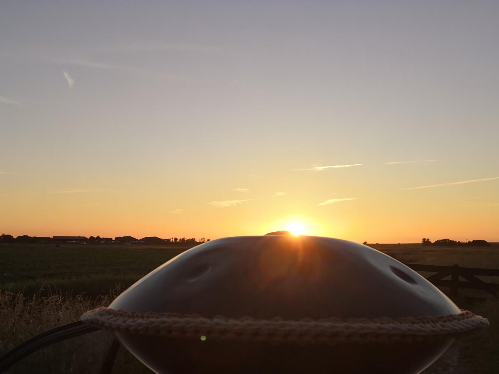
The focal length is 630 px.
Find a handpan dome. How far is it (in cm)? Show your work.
Position in the image: (283, 320)
Edges: (83, 317), (484, 323)
Apparent size = sqrt((484 - 83)^2 + (323 - 317)^2) = 401 px
Actual size: about 55.0 cm
Distance = focal length * actual size / apparent size = 630 * 55.0 / 401 = 86.4 cm
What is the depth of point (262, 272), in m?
0.873
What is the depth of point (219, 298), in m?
0.851
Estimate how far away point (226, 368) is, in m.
0.861
